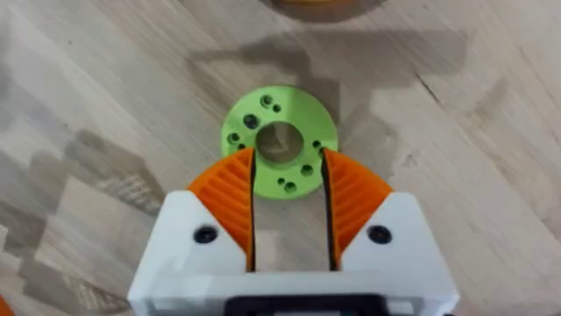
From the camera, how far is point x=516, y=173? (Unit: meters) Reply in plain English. Relative to the camera, point x=516, y=173 sits at a depth of 0.262 m.
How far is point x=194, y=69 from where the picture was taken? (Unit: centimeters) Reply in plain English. Point x=194, y=69 lies at roughly 24.6 cm from the camera.
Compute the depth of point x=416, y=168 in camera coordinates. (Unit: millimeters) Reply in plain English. In this image, the depth of point x=416, y=168 is roughly 263 mm.
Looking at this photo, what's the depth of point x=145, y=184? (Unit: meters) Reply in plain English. Relative to the camera, point x=145, y=184 sits at a depth of 0.273 m.
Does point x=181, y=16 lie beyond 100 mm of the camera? yep
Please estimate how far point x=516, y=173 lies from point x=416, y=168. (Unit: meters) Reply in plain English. The direct distance between point x=516, y=173 and point x=416, y=168 works out to 0.082 m.
